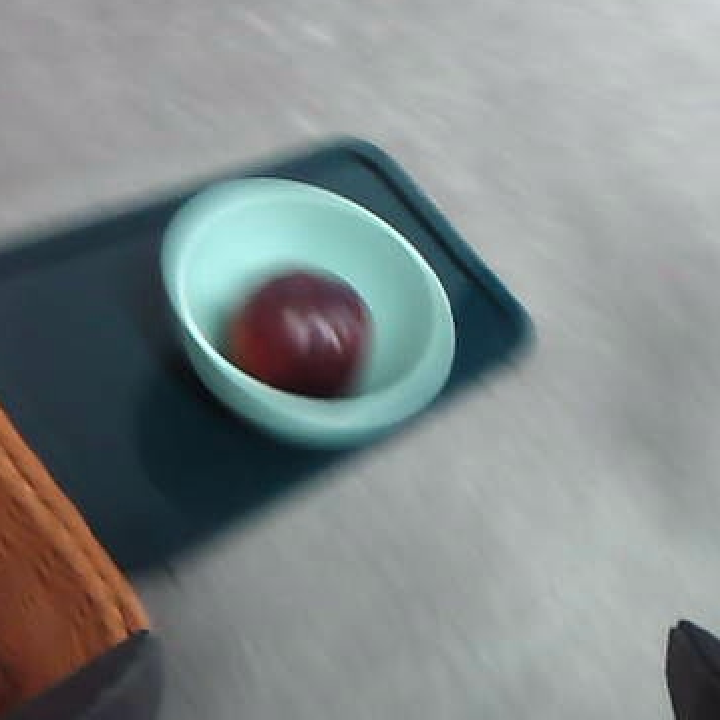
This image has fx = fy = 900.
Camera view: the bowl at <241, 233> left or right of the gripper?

left

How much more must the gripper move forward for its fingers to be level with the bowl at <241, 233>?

approximately 31.6 centimeters

